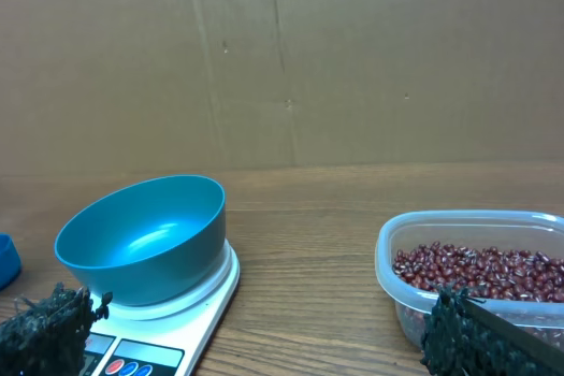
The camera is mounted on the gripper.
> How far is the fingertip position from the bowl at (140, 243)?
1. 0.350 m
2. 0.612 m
1
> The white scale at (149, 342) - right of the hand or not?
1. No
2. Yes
1
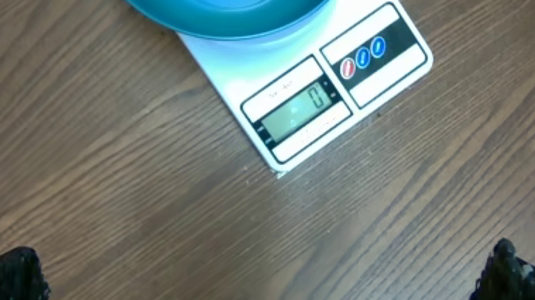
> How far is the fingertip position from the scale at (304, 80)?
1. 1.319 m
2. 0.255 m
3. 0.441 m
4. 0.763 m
2
